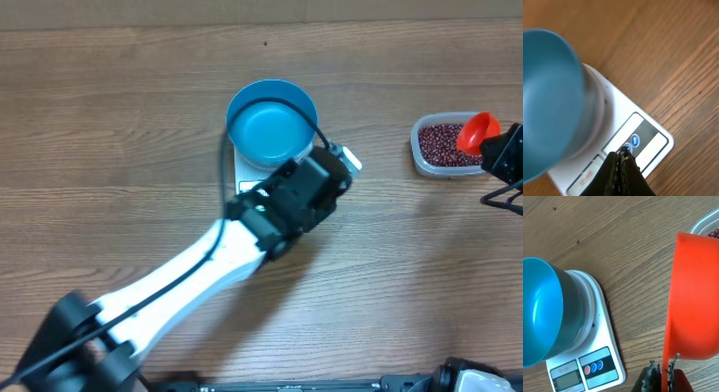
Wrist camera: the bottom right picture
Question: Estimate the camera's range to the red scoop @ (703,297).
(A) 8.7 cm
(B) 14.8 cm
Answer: A

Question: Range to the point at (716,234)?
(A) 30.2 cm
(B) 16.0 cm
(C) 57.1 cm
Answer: A

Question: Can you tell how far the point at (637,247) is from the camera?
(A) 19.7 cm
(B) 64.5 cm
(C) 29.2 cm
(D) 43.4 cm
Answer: D

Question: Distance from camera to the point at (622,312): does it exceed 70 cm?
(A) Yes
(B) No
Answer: B

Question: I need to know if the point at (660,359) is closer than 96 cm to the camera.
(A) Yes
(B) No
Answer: A

